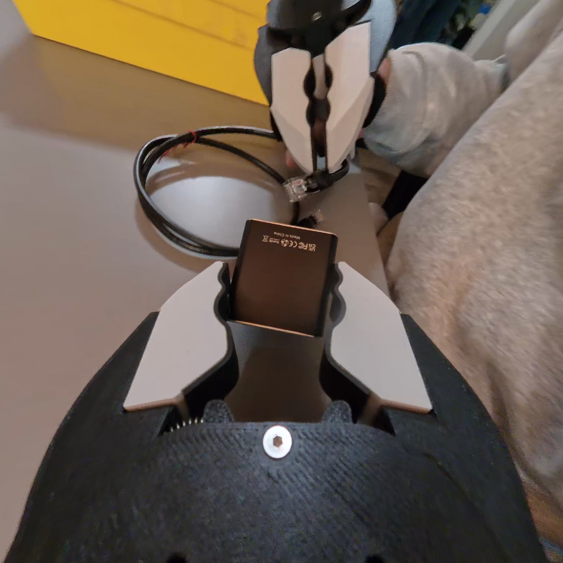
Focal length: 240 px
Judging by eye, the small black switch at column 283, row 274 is 12.4 centimetres from the camera.
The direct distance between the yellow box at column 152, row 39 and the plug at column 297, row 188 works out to 26.8 centimetres.
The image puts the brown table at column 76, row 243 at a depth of 16.0 centimetres.
